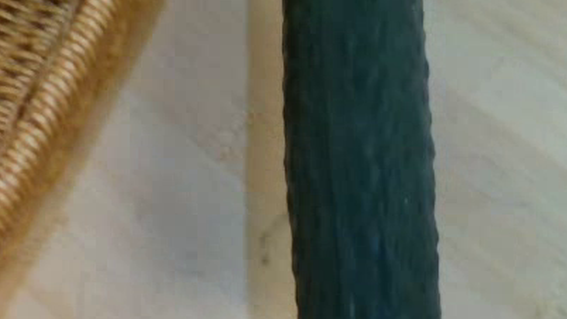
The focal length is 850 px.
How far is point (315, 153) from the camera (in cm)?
17.2
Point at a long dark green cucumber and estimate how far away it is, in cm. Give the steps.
Position in the image: (358, 146)
Endpoints: (294, 234), (434, 223)
Span in the image = sqrt((434 - 294)**2 + (234 - 223)**2) = 140 px
Real span ~ 2.8 cm
Distance from the camera = focal length * real span / span in the image = 850 * 2.8 / 140 = 17.0 cm
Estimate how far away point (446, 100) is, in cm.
29.7
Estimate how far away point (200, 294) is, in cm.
28.6
